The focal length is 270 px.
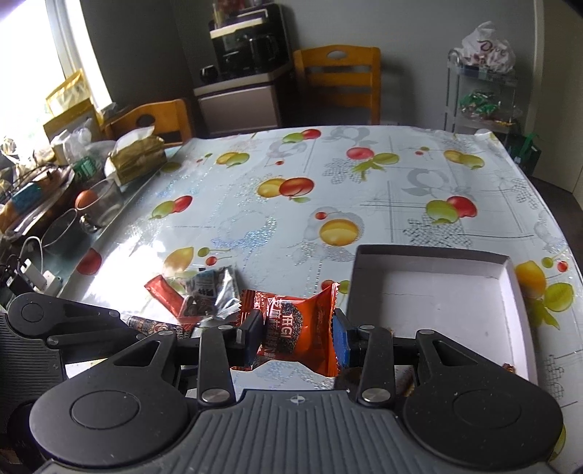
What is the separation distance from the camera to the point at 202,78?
1.104 m

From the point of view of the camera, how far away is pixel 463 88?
3.204ft

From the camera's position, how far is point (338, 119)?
1308 mm

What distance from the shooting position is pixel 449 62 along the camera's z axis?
932mm

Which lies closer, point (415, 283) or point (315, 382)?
point (315, 382)

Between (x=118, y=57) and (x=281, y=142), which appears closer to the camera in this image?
(x=281, y=142)

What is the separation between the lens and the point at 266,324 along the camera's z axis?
138mm

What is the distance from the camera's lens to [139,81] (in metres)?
0.994

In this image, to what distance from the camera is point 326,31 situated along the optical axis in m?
1.046

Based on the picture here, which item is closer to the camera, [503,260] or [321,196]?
[503,260]

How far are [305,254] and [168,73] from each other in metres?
1.484

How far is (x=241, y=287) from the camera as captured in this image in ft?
1.114

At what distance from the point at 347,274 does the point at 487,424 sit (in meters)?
0.288

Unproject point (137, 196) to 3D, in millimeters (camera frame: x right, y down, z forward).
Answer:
(-360, -121, 528)

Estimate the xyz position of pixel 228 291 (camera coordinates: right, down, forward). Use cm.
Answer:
(-8.2, 5.0, 31.4)

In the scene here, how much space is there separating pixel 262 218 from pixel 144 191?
33.4cm

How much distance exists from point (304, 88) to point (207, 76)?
0.502 m

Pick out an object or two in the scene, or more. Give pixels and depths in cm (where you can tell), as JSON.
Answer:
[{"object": "table", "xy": [255, 219], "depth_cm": 42.6}, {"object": "red stick pack", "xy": [162, 295], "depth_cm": 33.4}, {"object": "dark printed bar", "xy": [153, 325]}, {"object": "tissue pack", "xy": [137, 157], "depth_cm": 57.7}, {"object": "orange snack packet", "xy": [295, 328], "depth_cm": 13.5}, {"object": "box", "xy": [437, 292], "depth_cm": 28.0}]
